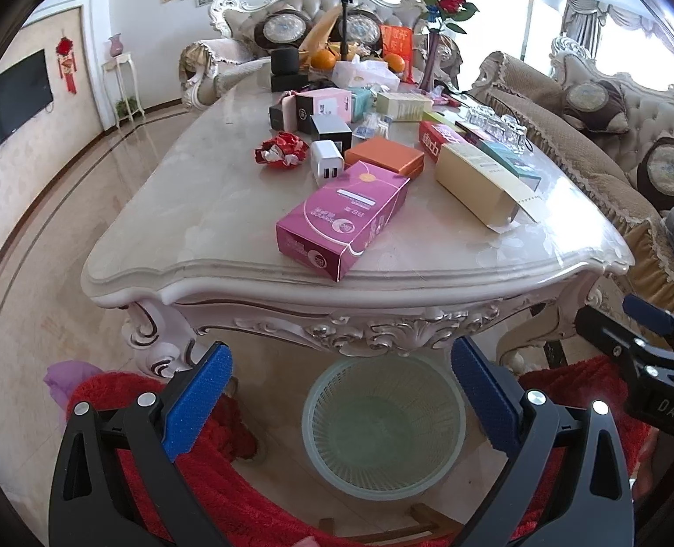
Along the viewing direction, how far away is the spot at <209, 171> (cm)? 29.7cm
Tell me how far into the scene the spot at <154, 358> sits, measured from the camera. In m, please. 0.292m
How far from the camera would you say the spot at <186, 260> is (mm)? 204mm
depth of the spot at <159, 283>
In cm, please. 19.5cm
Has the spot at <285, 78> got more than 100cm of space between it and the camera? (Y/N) N
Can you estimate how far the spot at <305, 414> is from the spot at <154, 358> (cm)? 23.0cm
